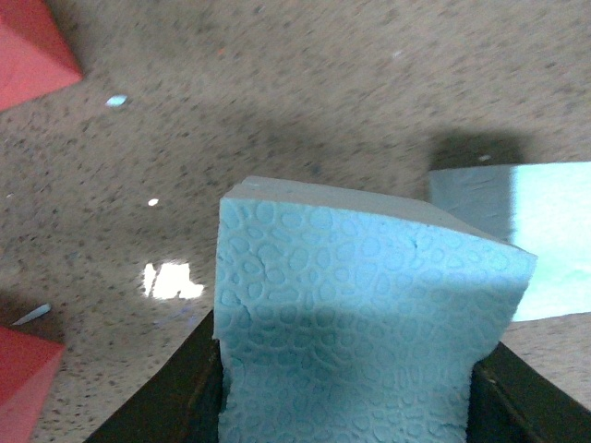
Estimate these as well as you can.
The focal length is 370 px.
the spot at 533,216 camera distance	14.1 cm
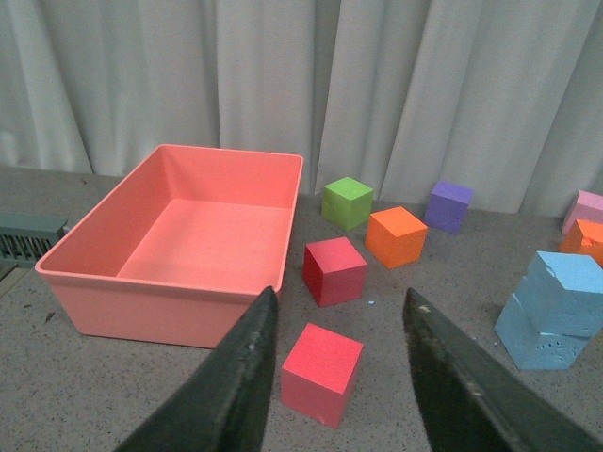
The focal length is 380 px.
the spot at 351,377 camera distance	35.1 cm
